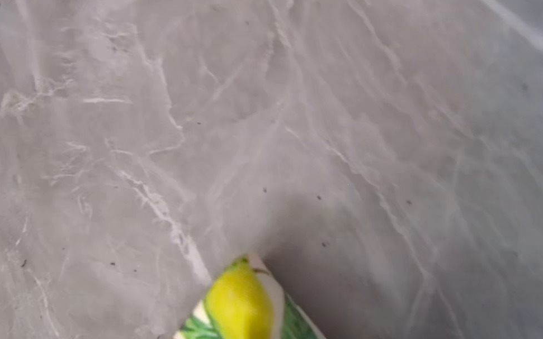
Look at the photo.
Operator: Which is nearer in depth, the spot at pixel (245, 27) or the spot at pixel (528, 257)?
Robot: the spot at pixel (528, 257)
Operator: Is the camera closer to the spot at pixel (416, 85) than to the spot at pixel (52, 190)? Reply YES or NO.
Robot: YES
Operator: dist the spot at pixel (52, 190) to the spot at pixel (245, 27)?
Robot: 4.5 in
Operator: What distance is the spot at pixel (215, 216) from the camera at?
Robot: 5.4 in
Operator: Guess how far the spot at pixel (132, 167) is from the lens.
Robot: 6.3 in
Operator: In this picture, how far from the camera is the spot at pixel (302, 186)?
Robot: 4.8 in
